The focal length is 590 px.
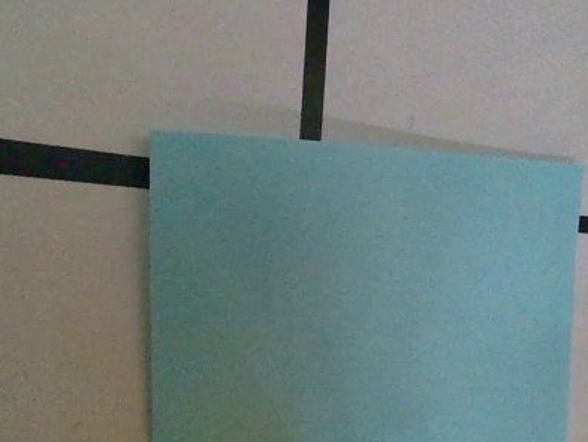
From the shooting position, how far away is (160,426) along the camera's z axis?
8.0 cm

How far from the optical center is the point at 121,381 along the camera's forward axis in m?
0.078

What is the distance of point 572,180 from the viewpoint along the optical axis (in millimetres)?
128

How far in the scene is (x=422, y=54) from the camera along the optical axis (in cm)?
10.4

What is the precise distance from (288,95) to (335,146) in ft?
0.036

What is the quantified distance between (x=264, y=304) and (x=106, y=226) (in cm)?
2.5

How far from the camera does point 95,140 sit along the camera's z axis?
0.076m

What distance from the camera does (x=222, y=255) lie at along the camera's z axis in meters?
0.084

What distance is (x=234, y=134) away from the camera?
3.37 inches

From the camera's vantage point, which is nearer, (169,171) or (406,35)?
(169,171)

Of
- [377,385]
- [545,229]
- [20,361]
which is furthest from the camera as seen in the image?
[545,229]

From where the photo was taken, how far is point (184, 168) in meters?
0.081

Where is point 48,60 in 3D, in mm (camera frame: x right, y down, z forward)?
(-28, -18, 73)

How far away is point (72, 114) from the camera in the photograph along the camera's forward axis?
0.245 ft

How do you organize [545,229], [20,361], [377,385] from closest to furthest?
[20,361] → [377,385] → [545,229]

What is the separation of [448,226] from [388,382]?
0.100 feet

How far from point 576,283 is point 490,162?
4.2 cm

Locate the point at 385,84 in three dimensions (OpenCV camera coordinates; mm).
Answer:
(15, -22, 100)

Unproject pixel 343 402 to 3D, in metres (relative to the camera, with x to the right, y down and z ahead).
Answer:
(0.008, 0.030, 0.096)

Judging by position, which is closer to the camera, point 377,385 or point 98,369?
point 98,369

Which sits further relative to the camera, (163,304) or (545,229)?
(545,229)
